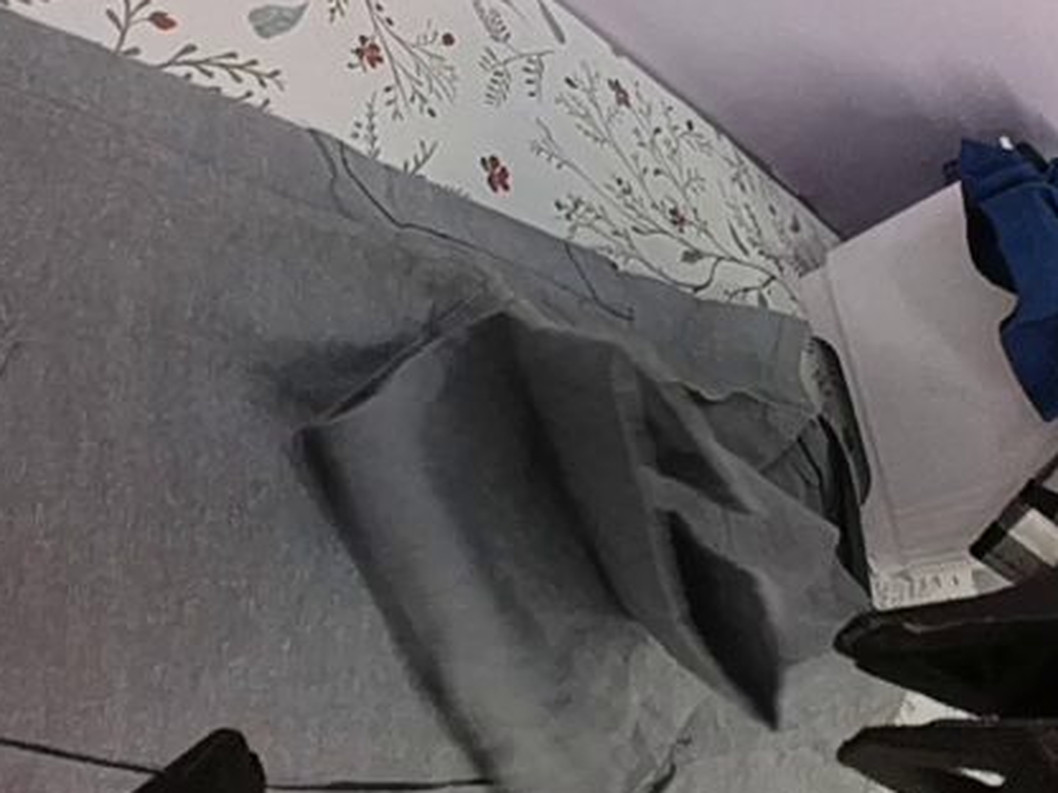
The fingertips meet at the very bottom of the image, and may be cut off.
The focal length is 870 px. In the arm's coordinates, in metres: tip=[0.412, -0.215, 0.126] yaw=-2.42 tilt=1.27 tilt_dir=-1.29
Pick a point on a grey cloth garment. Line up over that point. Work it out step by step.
Grey cloth garment: pixel (108, 278)
Where the gripper would land: (201, 782)
Gap right in the picture ≈ -0.050 m
Gap up in the picture ≈ 0.100 m
Picture right, in the arm's axes = (cos(yaw), sin(yaw)) = (cos(-2.42), sin(-2.42)) = (-0.751, -0.661)
Picture up, in the arm's axes = (-sin(yaw), cos(yaw)) = (0.661, -0.751)
Move = gap right · picture right + gap up · picture up = -0.050 · (-0.751, -0.661) + 0.100 · (0.661, -0.751) = (0.104, -0.042) m
Goal = tip + move = (0.412, -0.215) + (0.104, -0.042) = (0.516, -0.257) m
Distance to move = √(0.104² + (-0.042)²) = 0.112 m
Lined up already (within 0.02 m)? 0.112 ≥ 0.02, so no
